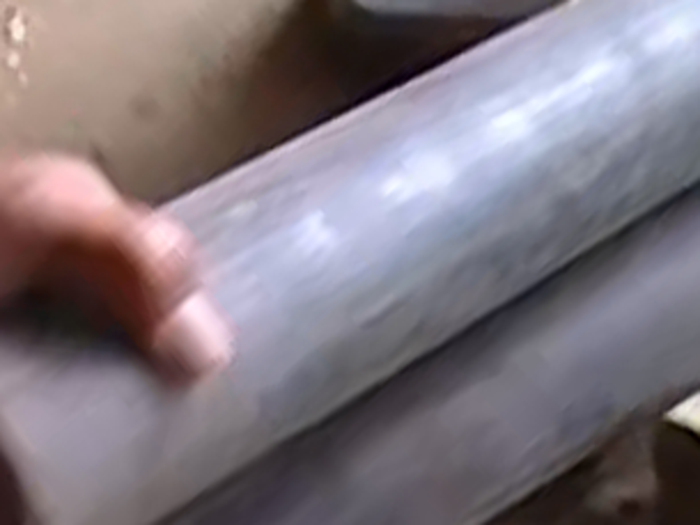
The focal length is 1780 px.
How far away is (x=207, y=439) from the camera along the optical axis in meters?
0.468

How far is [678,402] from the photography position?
0.644 metres

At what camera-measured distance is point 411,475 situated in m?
0.587

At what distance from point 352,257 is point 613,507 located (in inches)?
8.48

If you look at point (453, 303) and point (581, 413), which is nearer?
point (453, 303)

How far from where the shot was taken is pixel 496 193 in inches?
20.75

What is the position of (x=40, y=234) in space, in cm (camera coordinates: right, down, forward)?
(-7.7, -0.7, 43.8)

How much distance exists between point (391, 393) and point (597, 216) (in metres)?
0.085

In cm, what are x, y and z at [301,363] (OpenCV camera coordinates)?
(-1.3, 2.7, 48.0)

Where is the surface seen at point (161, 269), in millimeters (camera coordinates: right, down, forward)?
(-46, 2, 436)

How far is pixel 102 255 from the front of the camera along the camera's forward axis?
17.08 inches

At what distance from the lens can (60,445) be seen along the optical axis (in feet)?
1.418

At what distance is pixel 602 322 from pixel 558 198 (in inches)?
3.47

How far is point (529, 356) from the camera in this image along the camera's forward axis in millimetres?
601

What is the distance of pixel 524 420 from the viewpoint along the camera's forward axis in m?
0.604

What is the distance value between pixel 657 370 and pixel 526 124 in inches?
5.18

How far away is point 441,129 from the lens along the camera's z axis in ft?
1.748

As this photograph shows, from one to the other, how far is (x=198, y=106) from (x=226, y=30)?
0.137 ft

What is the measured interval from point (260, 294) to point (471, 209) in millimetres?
79
